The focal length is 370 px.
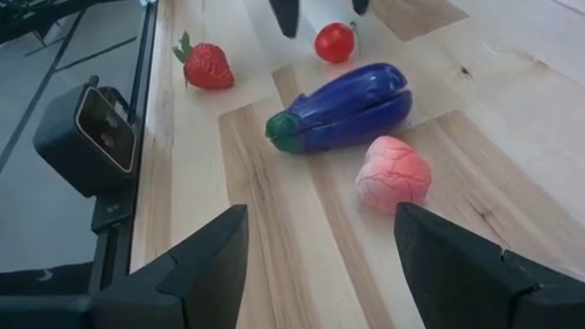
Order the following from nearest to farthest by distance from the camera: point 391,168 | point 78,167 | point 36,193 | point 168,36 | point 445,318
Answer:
point 445,318 < point 391,168 < point 78,167 < point 168,36 < point 36,193

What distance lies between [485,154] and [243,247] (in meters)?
0.122

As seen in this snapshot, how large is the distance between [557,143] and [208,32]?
288 millimetres

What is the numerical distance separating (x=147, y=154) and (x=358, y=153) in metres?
0.136

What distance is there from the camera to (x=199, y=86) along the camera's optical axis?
0.868ft

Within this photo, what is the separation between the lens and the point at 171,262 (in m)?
0.070

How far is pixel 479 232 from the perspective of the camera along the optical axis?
142 millimetres

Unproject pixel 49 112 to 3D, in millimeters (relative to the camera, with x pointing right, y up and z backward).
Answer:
(-131, 28, -198)

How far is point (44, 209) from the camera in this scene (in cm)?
160.4

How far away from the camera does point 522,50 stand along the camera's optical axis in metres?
0.202

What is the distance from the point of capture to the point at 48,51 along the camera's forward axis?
10.190 ft

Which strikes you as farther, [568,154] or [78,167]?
[78,167]

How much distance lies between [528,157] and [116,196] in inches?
8.20

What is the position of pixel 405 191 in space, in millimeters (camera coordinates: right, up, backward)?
(43, -10, -143)

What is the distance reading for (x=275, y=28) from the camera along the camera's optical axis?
30.7 cm

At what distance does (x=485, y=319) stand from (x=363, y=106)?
122 millimetres

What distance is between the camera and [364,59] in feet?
0.787

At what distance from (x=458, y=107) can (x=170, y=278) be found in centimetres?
16.9

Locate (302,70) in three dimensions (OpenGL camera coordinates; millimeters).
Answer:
(7, 63, -252)

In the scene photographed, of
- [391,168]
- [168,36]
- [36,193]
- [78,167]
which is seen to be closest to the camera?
[391,168]

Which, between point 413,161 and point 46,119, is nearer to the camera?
point 413,161

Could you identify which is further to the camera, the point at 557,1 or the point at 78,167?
the point at 557,1

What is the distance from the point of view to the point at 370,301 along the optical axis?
0.136m
